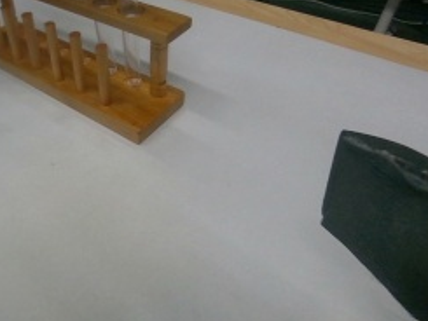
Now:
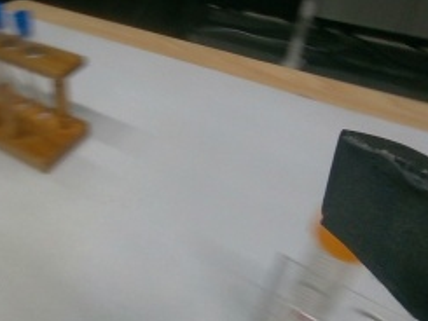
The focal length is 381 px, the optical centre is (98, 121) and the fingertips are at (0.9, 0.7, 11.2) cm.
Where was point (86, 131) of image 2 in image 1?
[182, 100]
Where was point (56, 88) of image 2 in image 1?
[153, 51]
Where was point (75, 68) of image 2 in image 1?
[179, 30]
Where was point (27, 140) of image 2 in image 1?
[118, 107]
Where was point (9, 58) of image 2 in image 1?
[105, 17]
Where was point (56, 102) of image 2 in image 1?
[152, 66]
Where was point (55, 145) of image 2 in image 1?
[148, 114]
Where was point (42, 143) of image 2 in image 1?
[135, 112]
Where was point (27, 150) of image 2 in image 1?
[118, 119]
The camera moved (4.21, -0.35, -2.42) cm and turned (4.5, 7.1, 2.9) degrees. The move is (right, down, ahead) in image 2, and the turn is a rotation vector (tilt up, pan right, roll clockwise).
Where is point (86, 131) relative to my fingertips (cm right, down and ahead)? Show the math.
In image 1: (182, 100)
Lens distortion: small
Without the rotation = (182, 100) rotated by (-4.5, -7.1, -2.9) degrees = (133, 127)
Shift in x = 133 - 86 = 47 px
Pixels from centre = 133 - 98 = 35 px
Depth = (focal length * move right - pixels from centre * move ahead) / shift = (381 * 4.21 - 35 * (-2.42)) / 47 = (1604.01 - (-84.7)) / 47 = 1688.71 / 47 = 35.9 cm
Right of the camera = (x - centre x) * depth / focal length = (86 - 98) * 35.9 / 381 = -1.1 cm
Down from the camera = (y - centre y) * depth / focal length = (131 - 121) * 35.9 / 381 = 0.9 cm
From the fingertips = (right, down, depth) - fingertips = (-1.1, 0.9, 35.9) - (0.9, 0.7, 11.2) = (-2.0, 0.2, 24.7) cm
Between the fingers? no
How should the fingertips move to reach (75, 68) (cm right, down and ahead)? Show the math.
In image 1: (179, 30)
Lens distortion: small
Without the rotation = (179, 30) rotated by (-4.5, -7.1, -2.9) degrees = (126, 60)
Shift in x = 126 - 75 = 51 px
Pixels from centre = 126 - 98 = 28 px
Depth = (focal length * move right - pixels from centre * move ahead) / shift = (381 * 4.21 - 28 * (-2.42)) / 51 = (1604.01 - (-67.76)) / 51 = 1671.77 / 51 = 32.8 cm
Right of the camera = (x - centre x) * depth / focal length = (75 - 98) * 32.8 / 381 = -2.0 cm
Down from the camera = (y - centre y) * depth / focal length = (68 - 121) * 32.8 / 381 = -4.6 cm
From the fingertips = (right, down, depth) - fingertips = (-2.0, -4.6, 32.8) - (0.9, 0.7, 11.2) = (-2.9, -5.3, 21.6) cm
Between the fingers? no
